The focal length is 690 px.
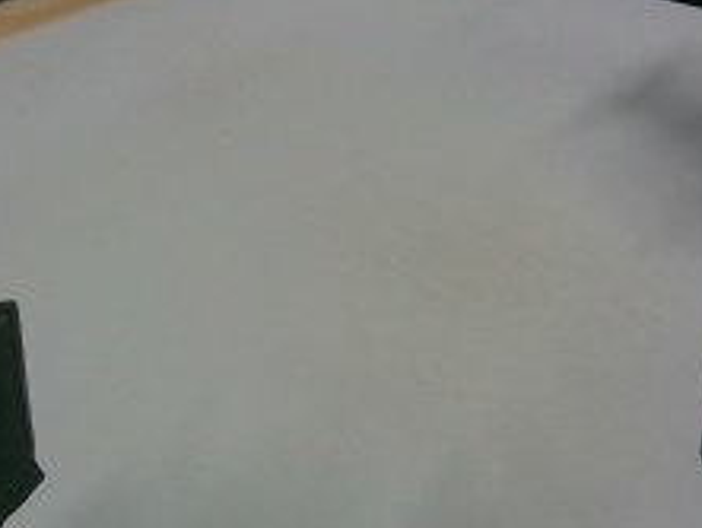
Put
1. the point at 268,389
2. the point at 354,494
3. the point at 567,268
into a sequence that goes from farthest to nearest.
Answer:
1. the point at 567,268
2. the point at 268,389
3. the point at 354,494

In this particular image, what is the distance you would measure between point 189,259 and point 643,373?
18.4cm

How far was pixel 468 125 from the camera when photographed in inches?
15.40

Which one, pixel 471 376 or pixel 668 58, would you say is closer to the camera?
pixel 471 376

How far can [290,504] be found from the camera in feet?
0.680

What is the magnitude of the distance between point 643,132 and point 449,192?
13.6 cm

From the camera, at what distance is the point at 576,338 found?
0.273 meters

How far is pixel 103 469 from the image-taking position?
21.0 centimetres

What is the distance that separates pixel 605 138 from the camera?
392 mm

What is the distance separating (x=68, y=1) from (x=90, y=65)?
118 mm

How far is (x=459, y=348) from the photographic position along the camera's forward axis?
10.38 inches

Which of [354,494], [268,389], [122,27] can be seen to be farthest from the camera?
[122,27]

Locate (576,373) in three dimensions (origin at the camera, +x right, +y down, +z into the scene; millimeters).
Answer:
(83, 41, 259)

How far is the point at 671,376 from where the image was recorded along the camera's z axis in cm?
26.2

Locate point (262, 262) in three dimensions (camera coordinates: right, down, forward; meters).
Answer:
(-0.038, -0.001, 0.290)

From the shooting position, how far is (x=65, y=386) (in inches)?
9.15

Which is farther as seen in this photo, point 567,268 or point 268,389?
point 567,268

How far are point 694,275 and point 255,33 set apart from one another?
0.304m

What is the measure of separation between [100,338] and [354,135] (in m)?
0.183

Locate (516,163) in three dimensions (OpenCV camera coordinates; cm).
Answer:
(8.4, -5.1, 36.5)

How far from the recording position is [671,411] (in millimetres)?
249

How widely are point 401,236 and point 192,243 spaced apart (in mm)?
93

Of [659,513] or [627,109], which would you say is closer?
[659,513]
